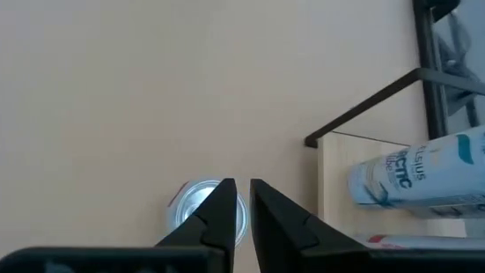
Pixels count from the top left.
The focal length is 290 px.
Measured left/right from the fingertips, the can at [435, 175] sits 17 centimetres to the right.
The forward distance from the fingertips along the gripper's axis to the can at [435, 175] is 11 centimetres.
